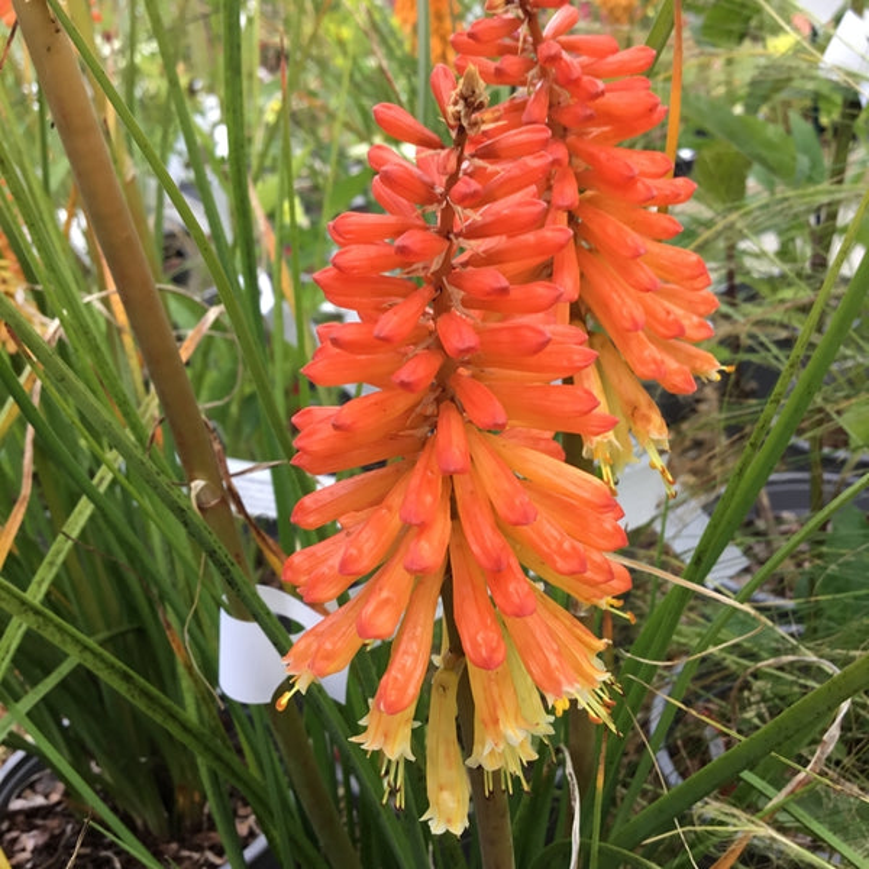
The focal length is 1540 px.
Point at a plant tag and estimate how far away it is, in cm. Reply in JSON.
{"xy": [259, 656], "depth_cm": 32.2}
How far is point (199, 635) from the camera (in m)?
0.390
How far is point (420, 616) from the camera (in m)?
0.272
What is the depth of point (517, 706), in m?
0.275
